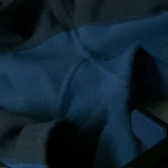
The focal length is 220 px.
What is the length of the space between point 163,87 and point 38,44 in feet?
0.607

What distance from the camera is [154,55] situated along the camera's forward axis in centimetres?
20.4

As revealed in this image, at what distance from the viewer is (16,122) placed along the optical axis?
0.722 feet

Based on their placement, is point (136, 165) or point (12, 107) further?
point (12, 107)

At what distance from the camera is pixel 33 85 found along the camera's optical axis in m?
0.260

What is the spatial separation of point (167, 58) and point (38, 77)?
0.493ft

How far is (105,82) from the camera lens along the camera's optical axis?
0.224 m

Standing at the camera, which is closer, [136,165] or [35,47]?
[136,165]

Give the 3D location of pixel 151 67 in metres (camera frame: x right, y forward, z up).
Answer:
(0.065, 0.204, 0.015)

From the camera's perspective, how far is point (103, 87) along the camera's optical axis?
223 mm

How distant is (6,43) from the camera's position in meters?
0.321

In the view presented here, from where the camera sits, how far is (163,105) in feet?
0.705

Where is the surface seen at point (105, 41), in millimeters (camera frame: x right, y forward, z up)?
(26, 256, 50)

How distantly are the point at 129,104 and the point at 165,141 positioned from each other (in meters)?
0.108

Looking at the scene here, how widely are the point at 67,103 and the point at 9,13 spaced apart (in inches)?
6.97

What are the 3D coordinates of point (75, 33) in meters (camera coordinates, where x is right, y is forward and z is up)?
(-0.010, 0.284, 0.067)

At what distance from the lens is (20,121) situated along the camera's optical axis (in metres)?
0.222

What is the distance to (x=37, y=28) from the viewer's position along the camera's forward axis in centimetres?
32.7

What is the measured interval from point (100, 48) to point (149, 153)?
197mm

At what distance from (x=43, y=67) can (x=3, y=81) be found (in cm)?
6.2
